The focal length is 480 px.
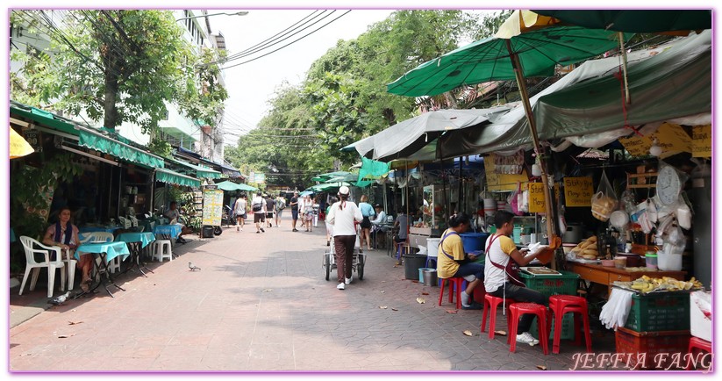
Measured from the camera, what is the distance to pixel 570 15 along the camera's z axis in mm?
3795

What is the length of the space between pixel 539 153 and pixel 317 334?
3.59 m

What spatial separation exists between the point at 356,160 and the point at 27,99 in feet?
37.8

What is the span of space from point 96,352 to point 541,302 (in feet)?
15.9

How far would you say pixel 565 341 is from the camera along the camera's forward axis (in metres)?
5.60

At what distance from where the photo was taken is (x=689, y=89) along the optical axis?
3994 millimetres

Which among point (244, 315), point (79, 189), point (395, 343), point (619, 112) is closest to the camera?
point (619, 112)

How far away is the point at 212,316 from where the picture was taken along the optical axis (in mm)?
6855

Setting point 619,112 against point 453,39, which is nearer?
point 619,112

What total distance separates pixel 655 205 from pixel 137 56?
11880 millimetres

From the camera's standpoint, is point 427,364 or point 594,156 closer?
point 427,364

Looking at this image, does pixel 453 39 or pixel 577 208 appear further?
pixel 453 39

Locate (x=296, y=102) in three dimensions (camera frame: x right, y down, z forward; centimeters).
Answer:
(-521, -707, 3847)

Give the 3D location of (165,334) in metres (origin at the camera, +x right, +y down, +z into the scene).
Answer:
(-2.39, 1.75, 5.86)

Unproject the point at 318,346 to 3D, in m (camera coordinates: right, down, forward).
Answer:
(-0.49, 1.76, 5.42)

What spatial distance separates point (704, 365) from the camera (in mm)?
4121

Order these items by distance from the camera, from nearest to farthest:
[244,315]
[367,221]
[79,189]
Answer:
[244,315] → [79,189] → [367,221]

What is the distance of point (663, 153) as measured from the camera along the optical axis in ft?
17.3

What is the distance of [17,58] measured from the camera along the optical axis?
13.5 meters

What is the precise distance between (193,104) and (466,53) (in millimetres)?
10996

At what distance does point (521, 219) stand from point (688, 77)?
4.72 m

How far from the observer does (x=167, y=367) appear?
15.4 ft

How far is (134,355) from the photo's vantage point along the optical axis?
502 cm
